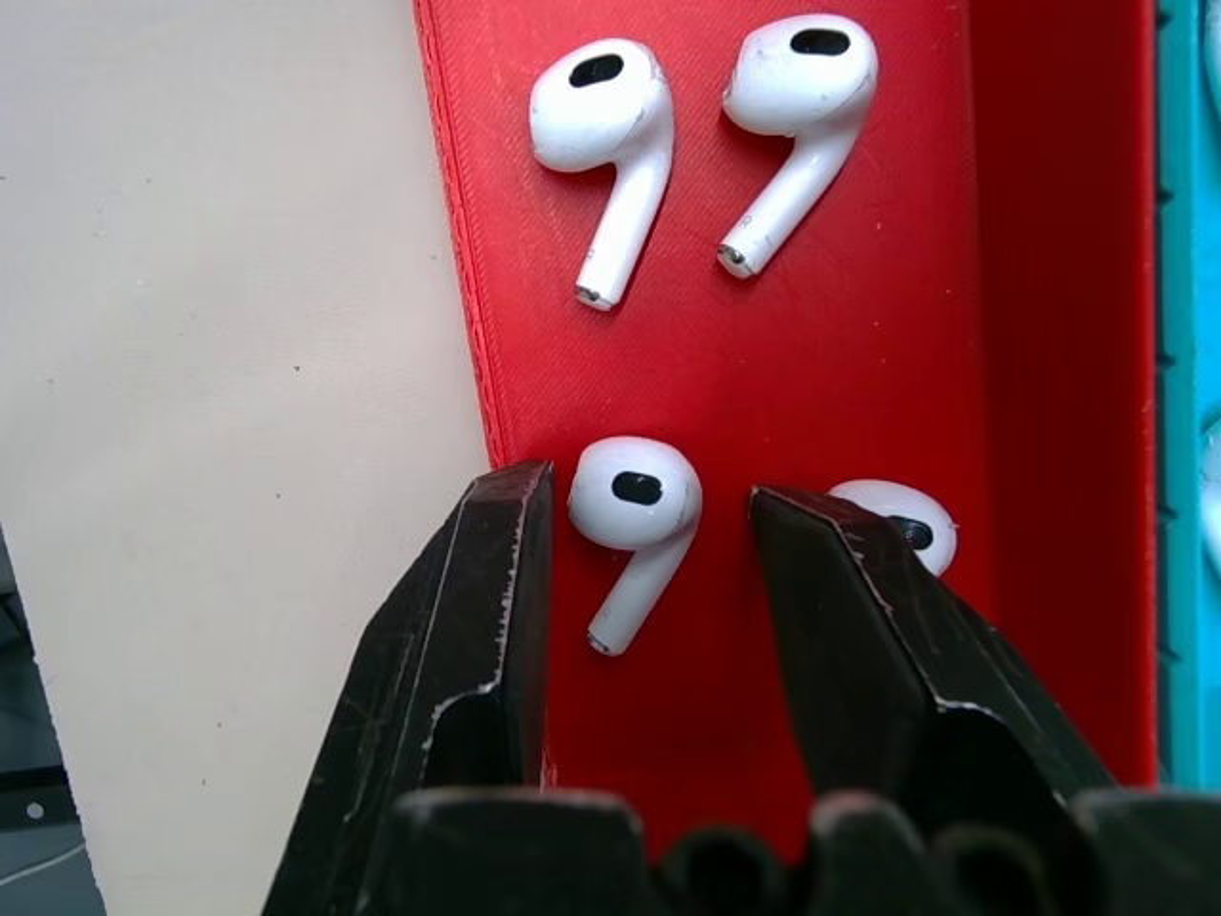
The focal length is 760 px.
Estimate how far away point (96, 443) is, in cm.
10.9
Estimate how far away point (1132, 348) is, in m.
0.074
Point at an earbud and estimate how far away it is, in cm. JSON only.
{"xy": [638, 497], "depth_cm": 9.5}
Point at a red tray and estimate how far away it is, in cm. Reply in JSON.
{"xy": [943, 338], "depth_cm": 10.2}
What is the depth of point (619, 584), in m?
0.105
